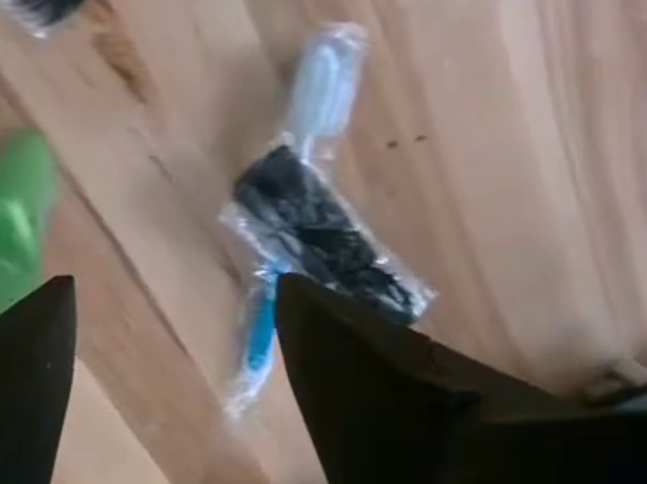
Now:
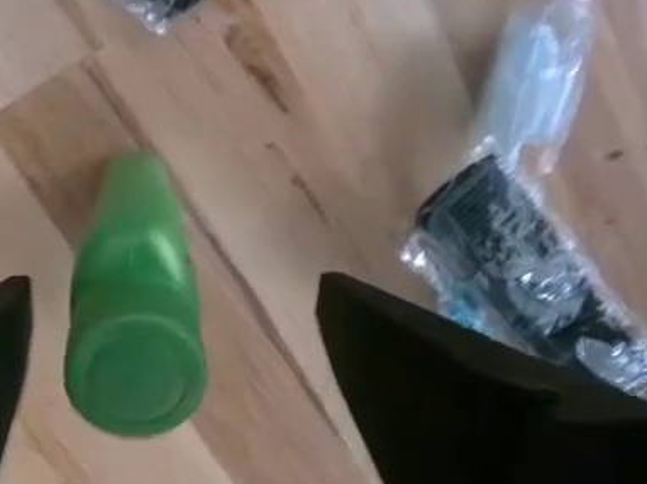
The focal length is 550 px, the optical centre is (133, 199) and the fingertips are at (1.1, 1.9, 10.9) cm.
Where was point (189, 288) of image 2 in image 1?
[31, 239]
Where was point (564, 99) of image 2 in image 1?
[340, 104]
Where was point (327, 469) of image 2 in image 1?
[181, 382]
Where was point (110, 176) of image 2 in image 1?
[1, 150]
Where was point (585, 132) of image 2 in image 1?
[370, 127]
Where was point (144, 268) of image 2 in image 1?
[0, 224]
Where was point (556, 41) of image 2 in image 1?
[336, 60]
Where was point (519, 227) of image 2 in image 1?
[307, 199]
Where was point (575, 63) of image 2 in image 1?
[348, 78]
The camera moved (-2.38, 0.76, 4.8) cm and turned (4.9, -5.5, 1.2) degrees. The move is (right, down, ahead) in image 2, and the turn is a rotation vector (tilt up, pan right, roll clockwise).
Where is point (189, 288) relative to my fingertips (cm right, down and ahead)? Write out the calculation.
Match in image 1: (31, 239)
Lens distortion: small
Without the rotation = (31, 239) rotated by (-4.9, 5.5, -1.2) degrees = (85, 287)
Shift in x = 85 - 189 = -104 px
Pixels from centre = 85 - 133 = -48 px
Depth = (focal length * move right - pixels from centre * move ahead) / shift = (550 * (-2.38) - (-48) * 4.8) / (-104) = (-1309 - (-230.4)) / (-104) = -1078.6 / (-104) = 10.4 cm
Right of the camera = (x - centre x) * depth / focal length = (189 - 133) * 10.4 / 550 = 1.1 cm
Down from the camera = (y - centre y) * depth / focal length = (288 - 199) * 10.4 / 550 = 1.7 cm
Offset = (right, down, depth) - fingertips = (1.1, 1.7, 10.4) - (1.1, 1.9, 10.9) = (0.0, -0.2, -0.5) cm
Between the fingers? yes
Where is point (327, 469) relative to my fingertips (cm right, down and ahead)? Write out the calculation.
Match in image 1: (181, 382)
Lens distortion: small
Without the rotation = (181, 382) rotated by (-4.9, 5.5, -1.2) degrees = (242, 437)
Shift in x = 242 - 327 = -85 px
Pixels from centre = 242 - 133 = 109 px
Depth = (focal length * move right - pixels from centre * move ahead) / shift = (550 * (-2.38) - 109 * 4.8) / (-85) = (-1309 - 523.2) / (-85) = -1832.2 / (-85) = 21.6 cm
Right of the camera ≈ 7.7 cm
Down from the camera ≈ 10.7 cm
Offset = (right, down, depth) - fingertips = (7.7, 10.7, 21.6) - (1.1, 1.9, 10.9) = (6.6, 8.8, 10.7) cm
Between the fingers? no
